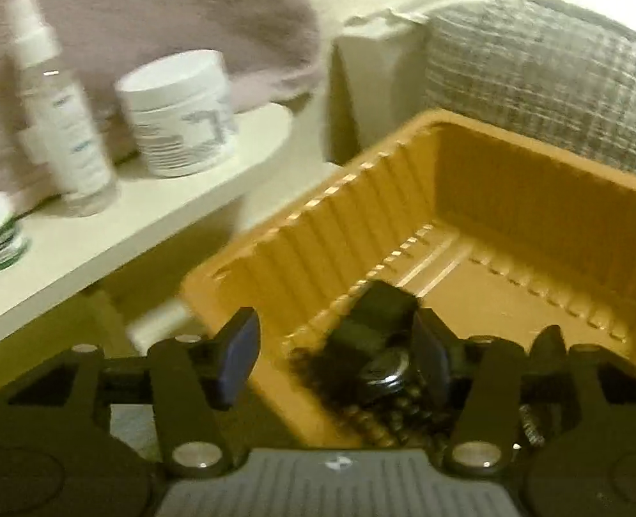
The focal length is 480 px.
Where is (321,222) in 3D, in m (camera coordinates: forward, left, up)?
(0.275, -0.002, 0.020)

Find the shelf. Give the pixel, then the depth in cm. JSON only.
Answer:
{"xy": [50, 270], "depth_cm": 22.0}

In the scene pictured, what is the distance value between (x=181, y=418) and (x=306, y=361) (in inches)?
7.45

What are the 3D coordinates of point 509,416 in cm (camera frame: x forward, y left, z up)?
(7.1, -3.1, -2.7)

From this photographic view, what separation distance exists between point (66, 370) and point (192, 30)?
26.2 cm

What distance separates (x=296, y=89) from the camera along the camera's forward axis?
0.352 meters

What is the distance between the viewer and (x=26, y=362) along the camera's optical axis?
302 mm

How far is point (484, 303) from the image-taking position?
276 millimetres

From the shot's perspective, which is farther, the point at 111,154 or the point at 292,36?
the point at 292,36

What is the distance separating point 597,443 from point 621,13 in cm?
53.4

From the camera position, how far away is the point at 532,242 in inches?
11.14

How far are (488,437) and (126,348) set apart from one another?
0.244m

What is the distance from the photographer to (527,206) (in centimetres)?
27.5

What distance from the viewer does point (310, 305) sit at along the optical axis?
286 millimetres

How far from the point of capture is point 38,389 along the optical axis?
0.077 meters

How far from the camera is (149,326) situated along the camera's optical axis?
31.9 cm

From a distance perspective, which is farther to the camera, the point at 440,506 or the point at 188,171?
the point at 188,171

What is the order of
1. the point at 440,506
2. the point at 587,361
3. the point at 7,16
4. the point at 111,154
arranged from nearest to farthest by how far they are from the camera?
1. the point at 440,506
2. the point at 587,361
3. the point at 7,16
4. the point at 111,154
